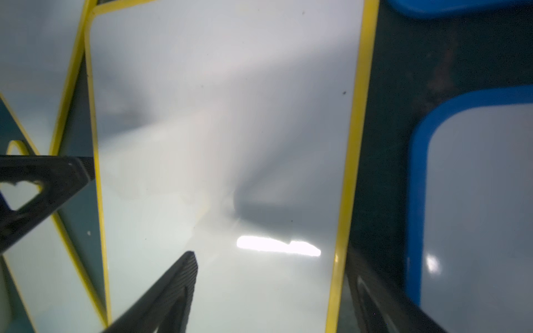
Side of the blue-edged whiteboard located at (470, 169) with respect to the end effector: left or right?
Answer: right
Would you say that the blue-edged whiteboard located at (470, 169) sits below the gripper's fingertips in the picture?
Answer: no
